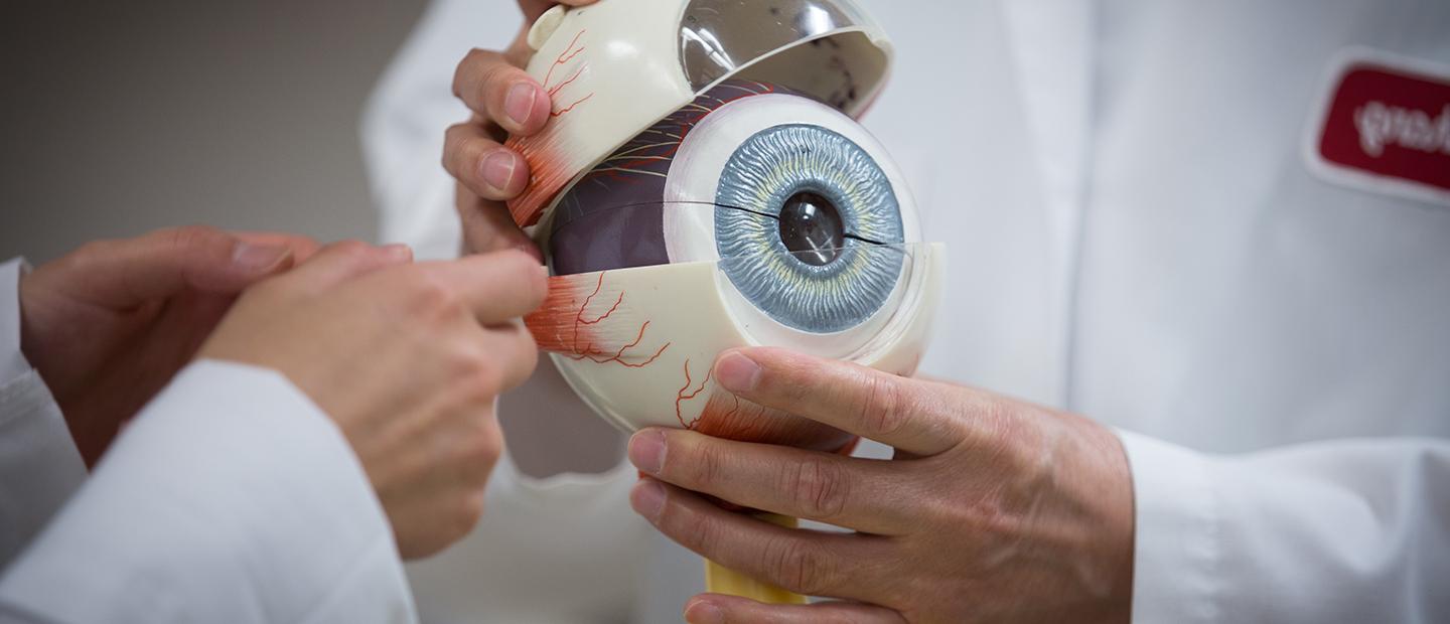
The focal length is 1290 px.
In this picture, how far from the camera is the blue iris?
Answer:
Approximately 38.0cm.
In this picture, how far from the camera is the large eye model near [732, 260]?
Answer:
Approximately 37.4cm.
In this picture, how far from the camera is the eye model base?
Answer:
Approximately 37.5cm.
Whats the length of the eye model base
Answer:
Looks like 11.6cm.
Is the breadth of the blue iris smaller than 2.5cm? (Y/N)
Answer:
N.
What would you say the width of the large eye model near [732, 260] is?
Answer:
I'd put it at 12.0cm.
